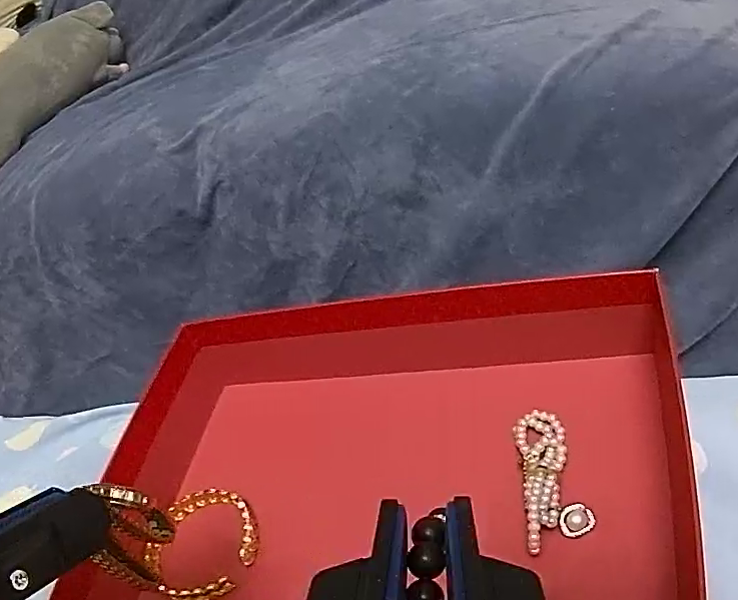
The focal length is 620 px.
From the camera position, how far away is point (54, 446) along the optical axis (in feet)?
1.135

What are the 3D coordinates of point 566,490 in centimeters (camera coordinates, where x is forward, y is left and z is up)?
(22.7, -7.8, -7.5)

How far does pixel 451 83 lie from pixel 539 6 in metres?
0.184

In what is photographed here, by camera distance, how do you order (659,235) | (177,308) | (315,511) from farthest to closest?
(177,308) > (659,235) > (315,511)

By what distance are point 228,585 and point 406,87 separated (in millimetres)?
544

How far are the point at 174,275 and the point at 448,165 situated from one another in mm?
412

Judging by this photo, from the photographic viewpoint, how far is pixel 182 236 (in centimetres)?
79.1

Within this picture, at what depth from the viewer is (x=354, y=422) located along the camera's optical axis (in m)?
0.292

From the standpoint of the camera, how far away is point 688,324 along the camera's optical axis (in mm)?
615

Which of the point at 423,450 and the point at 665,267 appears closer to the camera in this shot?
the point at 423,450

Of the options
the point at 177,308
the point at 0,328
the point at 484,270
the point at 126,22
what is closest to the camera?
the point at 484,270

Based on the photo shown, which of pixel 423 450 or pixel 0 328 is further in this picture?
pixel 0 328

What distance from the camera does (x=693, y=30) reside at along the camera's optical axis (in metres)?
0.550

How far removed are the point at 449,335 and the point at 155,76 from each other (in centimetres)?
89.3

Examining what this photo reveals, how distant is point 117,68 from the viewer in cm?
114.1

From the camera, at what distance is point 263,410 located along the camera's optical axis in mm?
320

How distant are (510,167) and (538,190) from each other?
0.038 m

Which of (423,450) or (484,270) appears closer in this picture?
(423,450)

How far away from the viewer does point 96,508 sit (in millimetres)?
158

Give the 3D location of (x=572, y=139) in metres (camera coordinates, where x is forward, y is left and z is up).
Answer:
(0.590, -0.203, 0.166)

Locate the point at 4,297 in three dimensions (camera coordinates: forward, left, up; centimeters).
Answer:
(94.3, 63.7, 1.7)

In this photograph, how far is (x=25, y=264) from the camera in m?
0.891

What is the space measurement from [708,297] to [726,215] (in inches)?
3.67
